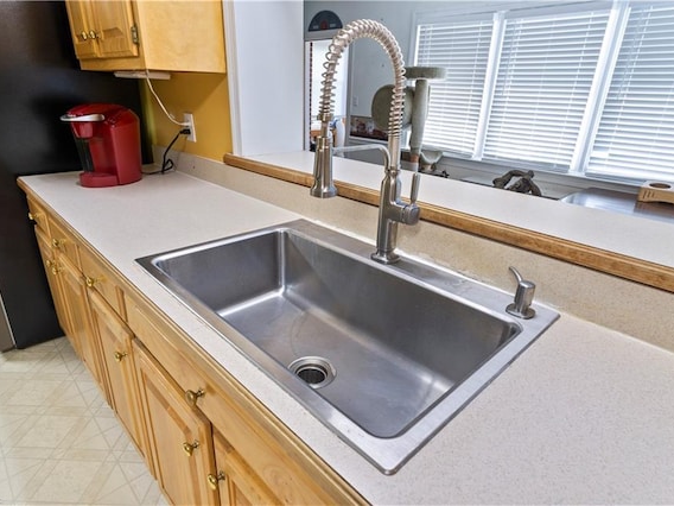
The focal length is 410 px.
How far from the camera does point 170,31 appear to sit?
1.28 m

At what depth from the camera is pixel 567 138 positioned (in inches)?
127

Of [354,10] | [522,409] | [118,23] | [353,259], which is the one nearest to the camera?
[522,409]

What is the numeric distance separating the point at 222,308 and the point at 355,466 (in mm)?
744

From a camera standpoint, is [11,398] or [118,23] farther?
[11,398]

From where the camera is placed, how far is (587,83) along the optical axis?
9.98ft

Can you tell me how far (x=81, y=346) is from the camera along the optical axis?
166 centimetres

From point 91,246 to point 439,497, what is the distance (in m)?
1.01

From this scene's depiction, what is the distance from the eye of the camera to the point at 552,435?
50cm

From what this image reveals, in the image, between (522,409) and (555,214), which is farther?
(555,214)

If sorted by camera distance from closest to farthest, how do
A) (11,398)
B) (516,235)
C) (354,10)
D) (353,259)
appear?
(516,235)
(353,259)
(11,398)
(354,10)

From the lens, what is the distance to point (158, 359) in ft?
2.85

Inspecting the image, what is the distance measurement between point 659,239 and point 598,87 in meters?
2.81

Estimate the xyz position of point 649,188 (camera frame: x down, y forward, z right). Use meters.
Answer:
(-0.34, 2.14, 1.66)

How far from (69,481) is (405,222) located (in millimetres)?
1410

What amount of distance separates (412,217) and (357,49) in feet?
12.7

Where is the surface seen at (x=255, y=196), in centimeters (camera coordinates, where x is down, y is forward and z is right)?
(-21, 148, -30)

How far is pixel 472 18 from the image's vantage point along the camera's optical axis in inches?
137

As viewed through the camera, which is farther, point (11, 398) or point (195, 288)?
point (11, 398)

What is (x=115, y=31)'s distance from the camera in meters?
1.32

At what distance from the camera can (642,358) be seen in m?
0.66

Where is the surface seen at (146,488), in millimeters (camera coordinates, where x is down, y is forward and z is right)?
(774, 1337, -625)

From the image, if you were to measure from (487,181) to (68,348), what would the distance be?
3.35 meters
